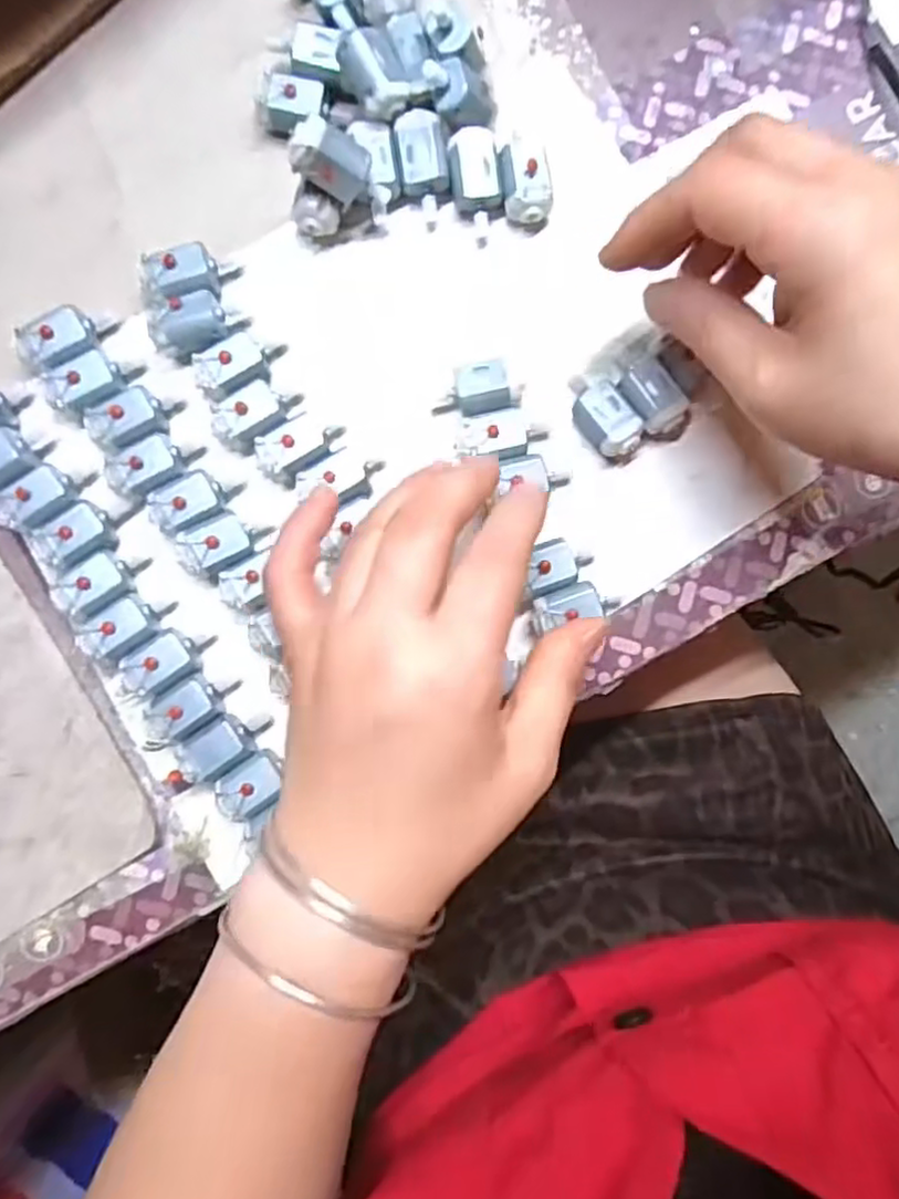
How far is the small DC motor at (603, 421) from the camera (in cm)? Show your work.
Edge pixels: (578, 389), (633, 456)
True size ~ 3.5 cm
Apparent size = sqrt((633 - 578)**2 + (456 - 389)**2) = 87 px
Focal length ~ 740 px
Distance from the camera = focal length * true size / apparent size = 740 * 3.5 / 87 = 29.8 cm
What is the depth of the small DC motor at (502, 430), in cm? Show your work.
Edge pixels: (455, 447), (548, 427)
True size ~ 3.8 cm
Apparent size = sqrt((548 - 455)**2 + (447 - 427)**2) = 95 px
Distance from the camera = focal length * true size / apparent size = 740 * 3.8 / 95 = 29.6 cm
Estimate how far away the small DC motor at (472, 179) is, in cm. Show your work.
Edge pixels: (467, 126), (485, 245)
True size ~ 4.8 cm
Apparent size = sqrt((485 - 467)**2 + (245 - 126)**2) = 120 px
Distance from the camera = focal length * true size / apparent size = 740 * 4.8 / 120 = 29.6 cm
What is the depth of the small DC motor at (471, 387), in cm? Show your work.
Edge pixels: (431, 410), (520, 388)
True size ~ 3.7 cm
Apparent size = sqrt((520 - 431)**2 + (410 - 388)**2) = 92 px
Distance from the camera = focal length * true size / apparent size = 740 * 3.7 / 92 = 29.8 cm
